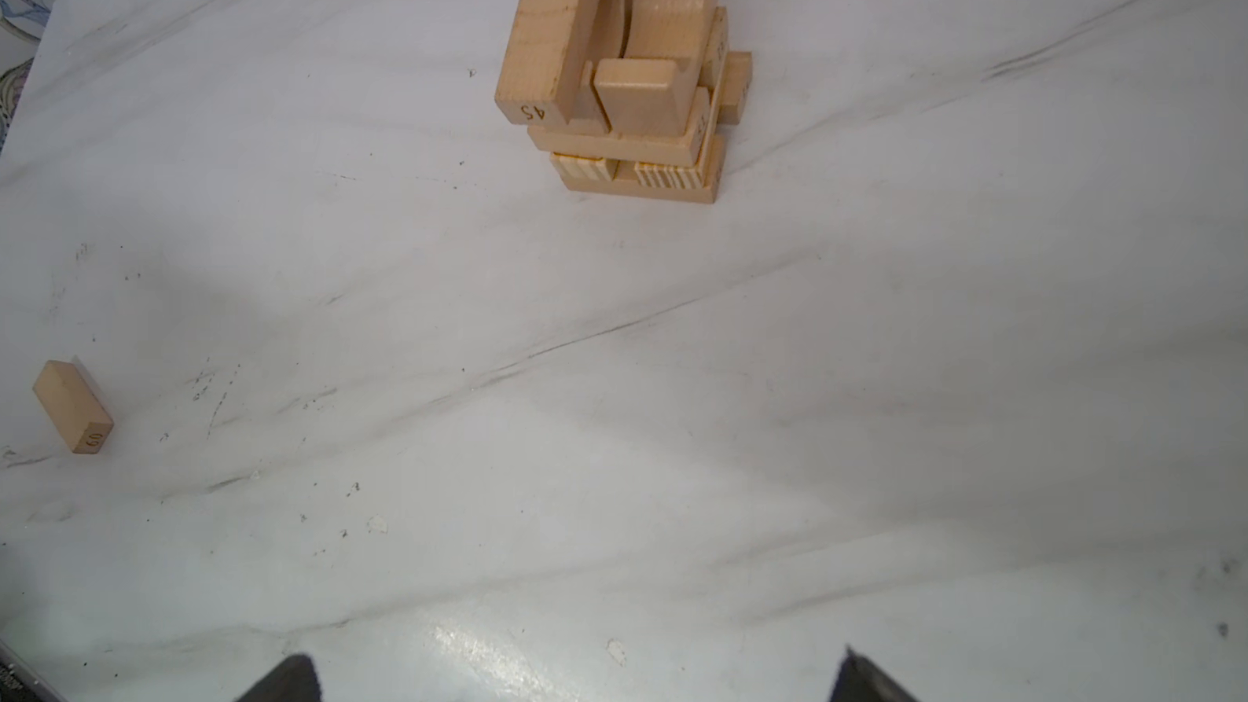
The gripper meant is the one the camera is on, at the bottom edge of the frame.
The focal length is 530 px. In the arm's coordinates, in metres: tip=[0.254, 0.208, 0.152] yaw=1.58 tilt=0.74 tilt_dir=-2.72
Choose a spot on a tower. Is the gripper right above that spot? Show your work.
Tower: pixel (629, 84)
Spot straight below the gripper: (682, 577)
Error right in the image ≈ 0.001 m
Error up in the image ≈ 0.165 m
Image right, in the arm's axes = (cos(yaw), sin(yaw)) = (cos(1.58), sin(1.58)) = (-0.009, 1.000)
Image up, in the arm's axes = (-sin(yaw), cos(yaw)) = (-1.000, -0.009)
Move = error right × image right + error up × image up = 0.001 × (-0.009, 1.000) + 0.165 × (-1.000, -0.009) = (-0.165, 0.000) m
Goal = tip + move = (0.254, 0.208) + (-0.165, 0.000) = (0.089, 0.208) m
Distance to move = √((-0.165)² + 0.000²) = 0.165 m
Lined up (within 0.02 m)? 0.165 ≥ 0.02, so no
